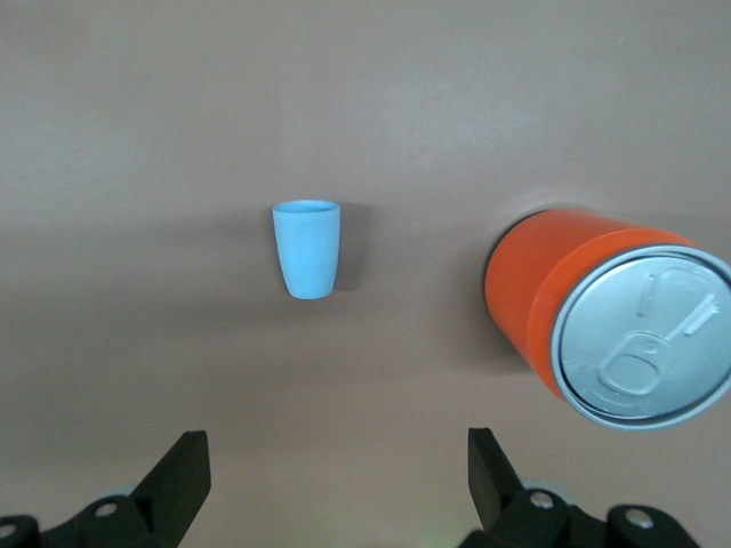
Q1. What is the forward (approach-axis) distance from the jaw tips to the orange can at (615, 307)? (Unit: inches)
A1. about 7.6 in

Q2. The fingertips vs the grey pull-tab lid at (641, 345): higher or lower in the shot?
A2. lower

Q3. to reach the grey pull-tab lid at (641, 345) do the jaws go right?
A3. yep

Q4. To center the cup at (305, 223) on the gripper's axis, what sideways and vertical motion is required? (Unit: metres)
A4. 0.054 m left; 0.079 m up

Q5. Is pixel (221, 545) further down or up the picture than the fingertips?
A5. down

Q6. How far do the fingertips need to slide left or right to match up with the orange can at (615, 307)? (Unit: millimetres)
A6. 212 mm right

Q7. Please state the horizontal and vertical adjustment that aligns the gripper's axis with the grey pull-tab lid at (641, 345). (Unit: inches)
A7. 9.4 in right; 0.8 in down

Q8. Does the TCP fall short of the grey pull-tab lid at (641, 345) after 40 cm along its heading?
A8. nope

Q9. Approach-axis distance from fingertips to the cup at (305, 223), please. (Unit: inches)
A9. about 12.9 in

